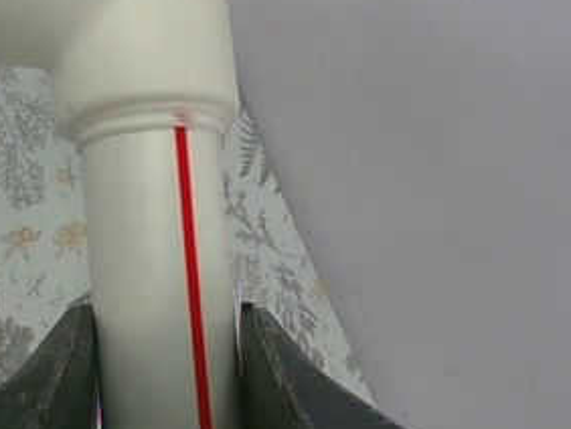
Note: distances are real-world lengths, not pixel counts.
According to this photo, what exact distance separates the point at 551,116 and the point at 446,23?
90 mm

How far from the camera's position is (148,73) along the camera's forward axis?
126 millimetres

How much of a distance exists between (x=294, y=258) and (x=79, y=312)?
21.48 inches

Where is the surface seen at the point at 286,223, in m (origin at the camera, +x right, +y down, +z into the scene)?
(-0.001, 0.008, 0.678)

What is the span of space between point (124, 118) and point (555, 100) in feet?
1.430

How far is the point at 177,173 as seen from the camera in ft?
0.424

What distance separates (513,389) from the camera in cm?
62.7

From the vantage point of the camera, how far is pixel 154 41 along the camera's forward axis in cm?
12.7

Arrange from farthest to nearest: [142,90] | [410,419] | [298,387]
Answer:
[410,419] > [142,90] > [298,387]

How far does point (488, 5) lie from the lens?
0.517m

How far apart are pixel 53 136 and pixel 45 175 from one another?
29 millimetres

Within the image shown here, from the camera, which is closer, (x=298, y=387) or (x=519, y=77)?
(x=298, y=387)

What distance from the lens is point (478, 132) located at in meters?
0.557

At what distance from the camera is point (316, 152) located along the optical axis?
0.652 m

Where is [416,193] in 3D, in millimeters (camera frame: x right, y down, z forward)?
(95, -15, 609)

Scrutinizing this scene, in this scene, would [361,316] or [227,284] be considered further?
[361,316]

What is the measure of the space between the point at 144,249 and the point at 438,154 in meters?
0.478

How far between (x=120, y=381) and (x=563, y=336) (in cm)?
50.7

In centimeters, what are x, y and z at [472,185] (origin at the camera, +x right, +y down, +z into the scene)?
(12.9, -2.0, 57.7)

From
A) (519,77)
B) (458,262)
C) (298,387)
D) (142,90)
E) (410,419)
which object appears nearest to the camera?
(298,387)

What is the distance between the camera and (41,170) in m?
0.535

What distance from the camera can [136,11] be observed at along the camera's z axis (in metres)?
0.127

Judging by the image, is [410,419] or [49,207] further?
[410,419]
